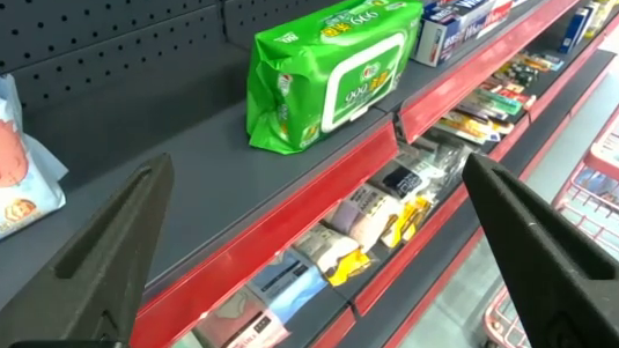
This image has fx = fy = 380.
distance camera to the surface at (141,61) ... 21 inches
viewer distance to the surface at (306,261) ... 29 inches
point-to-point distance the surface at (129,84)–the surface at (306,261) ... 17 inches
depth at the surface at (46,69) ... 18 inches
